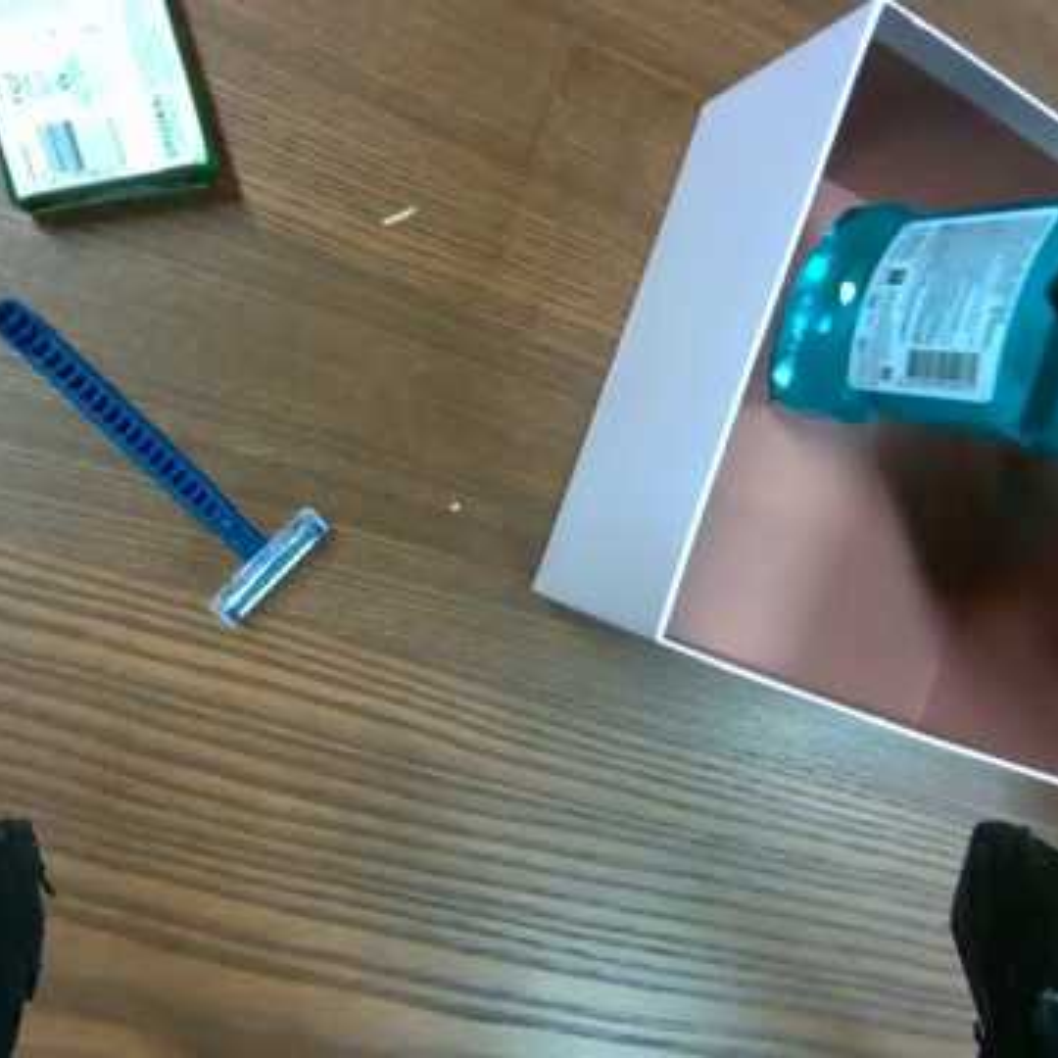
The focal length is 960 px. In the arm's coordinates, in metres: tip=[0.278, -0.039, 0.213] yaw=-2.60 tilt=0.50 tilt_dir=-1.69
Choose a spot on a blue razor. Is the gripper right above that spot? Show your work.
Blue razor: pixel (271, 556)
Going straight down, the gripper lands at: (276, 589)
Error right in the picture ≈ -0.002 m
Error up in the picture ≈ 0.012 m
Picture right, in the arm's axes = (cos(yaw), sin(yaw)) = (cos(-2.60), sin(-2.60)) = (-0.857, -0.516)
Picture up, in the arm's axes = (-sin(yaw), cos(yaw)) = (0.516, -0.857)
Move = error right · picture right + error up · picture up = -0.002 · (-0.857, -0.516) + 0.012 · (0.516, -0.857) = (0.008, -0.009) m
Target = tip + move = (0.278, -0.039) + (0.008, -0.009) = (0.286, -0.048) m
Length of the move = √(0.008² + (-0.009)²) = 0.012 m
Lined up (within 0.02 m)? 0.012 < 0.02, so yes
